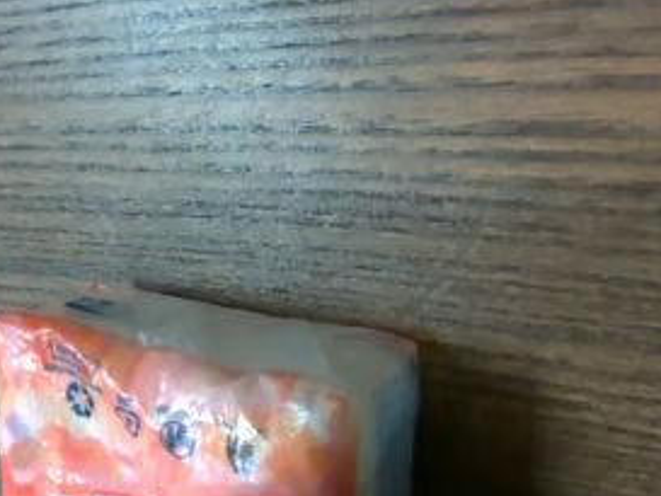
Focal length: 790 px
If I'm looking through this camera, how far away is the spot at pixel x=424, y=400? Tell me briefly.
The distance from the camera to the spot at pixel x=424, y=400 is 0.103 m.
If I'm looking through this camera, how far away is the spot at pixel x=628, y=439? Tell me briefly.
The distance from the camera to the spot at pixel x=628, y=439 is 0.092 m.
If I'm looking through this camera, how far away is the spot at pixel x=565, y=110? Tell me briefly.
The distance from the camera to the spot at pixel x=565, y=110 is 0.091 m.
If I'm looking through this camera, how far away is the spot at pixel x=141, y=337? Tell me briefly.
The distance from the camera to the spot at pixel x=141, y=337 is 0.095 m.
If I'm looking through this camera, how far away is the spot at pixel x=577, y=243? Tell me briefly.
The distance from the camera to the spot at pixel x=577, y=243 is 0.092 m.
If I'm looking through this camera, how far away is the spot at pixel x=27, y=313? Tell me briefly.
The distance from the camera to the spot at pixel x=27, y=313 is 0.100 m.
